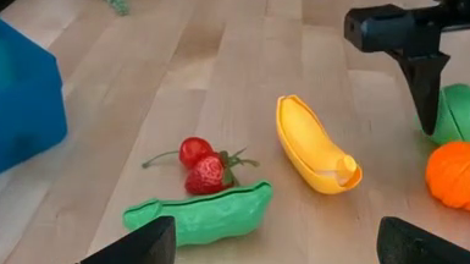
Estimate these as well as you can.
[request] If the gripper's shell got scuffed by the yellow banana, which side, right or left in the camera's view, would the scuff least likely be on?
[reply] left
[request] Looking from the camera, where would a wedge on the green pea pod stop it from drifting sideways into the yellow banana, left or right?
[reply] right
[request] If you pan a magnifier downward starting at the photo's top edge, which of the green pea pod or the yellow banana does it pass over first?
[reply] the yellow banana
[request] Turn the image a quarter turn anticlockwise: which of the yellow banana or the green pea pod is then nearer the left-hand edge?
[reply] the yellow banana
